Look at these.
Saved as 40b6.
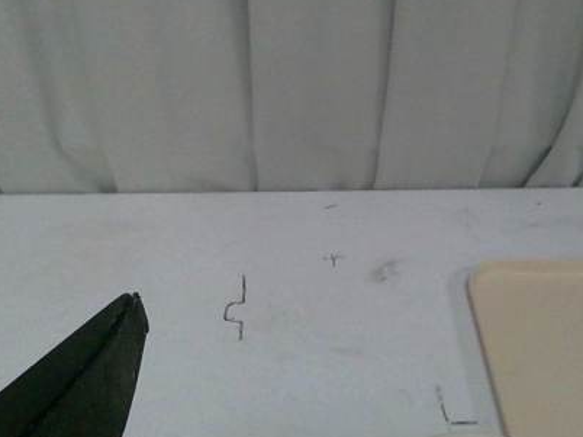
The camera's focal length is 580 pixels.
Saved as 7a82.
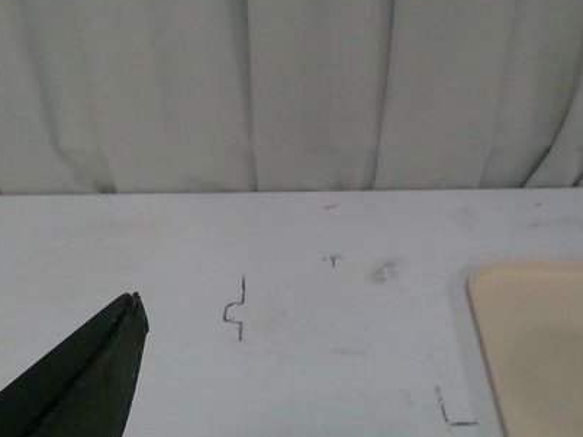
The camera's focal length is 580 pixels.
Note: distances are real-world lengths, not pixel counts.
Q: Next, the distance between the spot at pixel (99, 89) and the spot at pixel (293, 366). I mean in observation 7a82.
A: 295 mm
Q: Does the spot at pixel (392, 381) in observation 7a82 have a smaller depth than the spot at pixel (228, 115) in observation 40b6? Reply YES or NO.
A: YES
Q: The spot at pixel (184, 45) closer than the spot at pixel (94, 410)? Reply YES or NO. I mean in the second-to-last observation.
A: NO
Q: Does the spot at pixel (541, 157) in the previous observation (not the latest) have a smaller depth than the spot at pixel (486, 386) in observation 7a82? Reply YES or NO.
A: NO
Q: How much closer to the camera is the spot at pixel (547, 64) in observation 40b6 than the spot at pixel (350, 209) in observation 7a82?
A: 81 mm
